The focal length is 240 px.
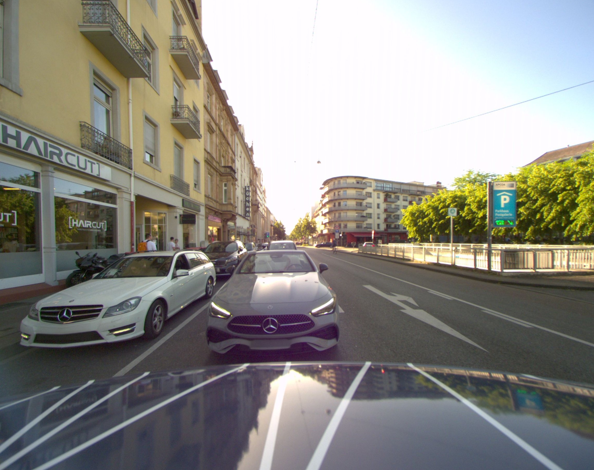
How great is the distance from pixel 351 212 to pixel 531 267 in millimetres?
52740

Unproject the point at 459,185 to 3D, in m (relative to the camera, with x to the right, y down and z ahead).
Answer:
(28.26, -8.53, 42.59)

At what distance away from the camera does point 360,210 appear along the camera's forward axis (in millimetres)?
63012

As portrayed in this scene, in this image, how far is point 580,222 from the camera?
1585cm

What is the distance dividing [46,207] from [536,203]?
2956 cm

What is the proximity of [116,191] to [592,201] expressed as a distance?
85.3 ft

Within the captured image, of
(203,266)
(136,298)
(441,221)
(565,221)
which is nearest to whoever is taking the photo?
(136,298)

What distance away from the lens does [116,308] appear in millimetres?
3394

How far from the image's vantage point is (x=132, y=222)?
9.96 metres

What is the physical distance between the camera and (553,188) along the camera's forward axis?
1840 centimetres

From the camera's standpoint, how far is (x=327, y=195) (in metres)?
71.4

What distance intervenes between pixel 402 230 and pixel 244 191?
51726 mm

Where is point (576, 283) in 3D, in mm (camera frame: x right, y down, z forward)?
(9907, 1735, 8714)

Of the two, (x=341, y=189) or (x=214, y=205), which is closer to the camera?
(x=214, y=205)

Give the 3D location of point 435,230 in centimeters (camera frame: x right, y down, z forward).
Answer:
(1727, -58, 3038)

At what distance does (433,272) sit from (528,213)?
14.2 m

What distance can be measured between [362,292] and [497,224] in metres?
7.55

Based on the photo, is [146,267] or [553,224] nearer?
[146,267]

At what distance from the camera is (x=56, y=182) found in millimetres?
6914

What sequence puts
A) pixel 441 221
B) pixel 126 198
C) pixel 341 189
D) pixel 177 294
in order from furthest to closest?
pixel 341 189
pixel 441 221
pixel 126 198
pixel 177 294

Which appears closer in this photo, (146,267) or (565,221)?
(146,267)

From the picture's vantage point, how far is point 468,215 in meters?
26.1

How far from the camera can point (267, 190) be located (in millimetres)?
79969
